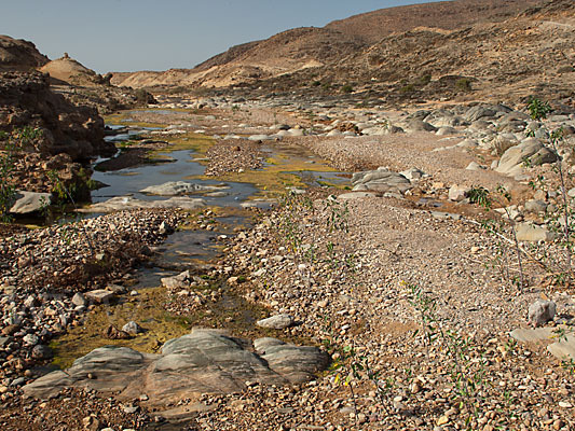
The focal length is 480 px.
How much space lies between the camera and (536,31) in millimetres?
40521

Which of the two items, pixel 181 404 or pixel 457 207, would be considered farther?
pixel 457 207

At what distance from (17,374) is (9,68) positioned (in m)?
50.0

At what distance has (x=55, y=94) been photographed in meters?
18.8

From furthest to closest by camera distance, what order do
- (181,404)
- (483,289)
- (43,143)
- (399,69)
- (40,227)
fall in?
(399,69) > (43,143) > (40,227) > (483,289) > (181,404)

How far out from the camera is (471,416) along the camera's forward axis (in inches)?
162

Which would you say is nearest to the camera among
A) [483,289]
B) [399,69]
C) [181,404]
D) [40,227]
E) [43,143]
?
[181,404]

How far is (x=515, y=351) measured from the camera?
4.96m

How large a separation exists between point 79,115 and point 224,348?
16.4 meters

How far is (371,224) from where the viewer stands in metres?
9.13

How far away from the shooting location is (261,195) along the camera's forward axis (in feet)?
42.0

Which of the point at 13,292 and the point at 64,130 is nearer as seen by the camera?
the point at 13,292

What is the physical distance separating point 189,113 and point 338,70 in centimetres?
2616

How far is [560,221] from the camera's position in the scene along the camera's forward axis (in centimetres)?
865

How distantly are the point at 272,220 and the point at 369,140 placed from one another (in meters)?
10.3

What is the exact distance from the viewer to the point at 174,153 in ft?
65.8

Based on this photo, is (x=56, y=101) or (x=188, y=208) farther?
(x=56, y=101)

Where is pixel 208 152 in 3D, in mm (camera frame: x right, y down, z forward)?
(-3244, -2601, 19667)

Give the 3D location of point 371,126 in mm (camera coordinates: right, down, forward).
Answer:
(4064, -4300, 23033)

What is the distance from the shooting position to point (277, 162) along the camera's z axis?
17548 mm

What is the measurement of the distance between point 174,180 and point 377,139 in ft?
28.5

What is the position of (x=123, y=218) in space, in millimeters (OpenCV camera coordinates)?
(-3412, 56, 9941)

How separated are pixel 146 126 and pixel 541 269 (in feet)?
89.0
